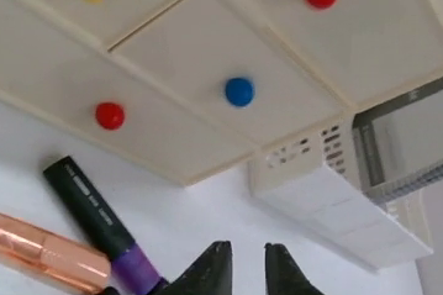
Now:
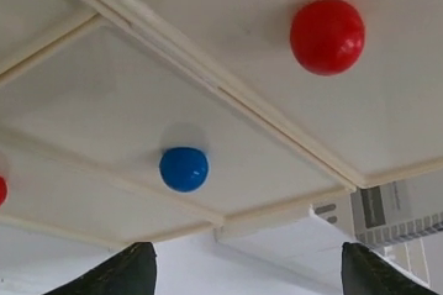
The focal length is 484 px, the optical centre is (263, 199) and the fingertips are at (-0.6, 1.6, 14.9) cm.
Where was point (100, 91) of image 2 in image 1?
[199, 33]
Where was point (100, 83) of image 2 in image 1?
[199, 27]
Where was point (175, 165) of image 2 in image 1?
[234, 90]
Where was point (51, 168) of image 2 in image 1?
[155, 98]
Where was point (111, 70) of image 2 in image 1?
[206, 18]
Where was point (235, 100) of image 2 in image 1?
[272, 35]
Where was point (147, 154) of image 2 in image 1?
[216, 85]
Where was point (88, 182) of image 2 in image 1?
[176, 111]
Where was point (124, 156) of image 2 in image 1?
[202, 85]
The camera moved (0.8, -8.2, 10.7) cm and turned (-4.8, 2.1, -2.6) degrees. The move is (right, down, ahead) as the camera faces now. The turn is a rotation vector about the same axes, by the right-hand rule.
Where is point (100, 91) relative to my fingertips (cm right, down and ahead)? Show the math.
Same point in image 1: (199, 33)
Lens distortion: small
Without the rotation = (199, 33) rotated by (4.8, -2.1, 2.6) degrees = (187, -18)
Disparity in y = -18 − 91 = -109 px
Pixels from centre = -18 − 199 = -217 px
Depth = (focal length × move down − pixels from centre × move ahead) ÷ disparity = (484 × (-8.2) − (-217) × 10.7) ÷ (-109) = (-3968.8 − (-2321.9)) ÷ (-109) = -1646.9 ÷ (-109) = 15.1 cm
Right of the camera = (x − centre x) × depth ÷ focal length = (100 − 263) × 15.1 ÷ 484 = -5.1 cm
Down from the camera = (y − centre y) × depth ÷ focal length = (91 − 199) × 15.1 ÷ 484 = -3.4 cm
From the fingertips = (right, down, depth) − fingertips = (-5.1, -3.4, 15.1) − (-0.6, 1.6, 14.9) = (-4.5, -5.0, 0.2) cm
Between the fingers? no
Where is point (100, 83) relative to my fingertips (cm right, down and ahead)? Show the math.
Same point in image 1: (199, 27)
Lens distortion: small
Without the rotation = (199, 27) rotated by (4.8, -2.1, 2.6) degrees = (187, -25)
Disparity in y = -25 − 83 = -108 px
Pixels from centre = -25 − 199 = -224 px
Depth = (focal length × move down − pixels from centre × move ahead) ÷ disparity = (484 × (-8.2) − (-224) × 10.7) ÷ (-108) = (-3968.8 − (-2396.8)) ÷ (-108) = -1572 ÷ (-108) = 14.6 cm
Right of the camera = (x − centre x) × depth ÷ focal length = (100 − 263) × 14.6 ÷ 484 = -4.9 cm
Down from the camera = (y − centre y) × depth ÷ focal length = (83 − 199) × 14.6 ÷ 484 = -3.5 cm
From the fingertips = (right, down, depth) − fingertips = (-4.9, -3.5, 14.6) − (-0.6, 1.6, 14.9) = (-4.3, -5.1, -0.3) cm
Between the fingers? no
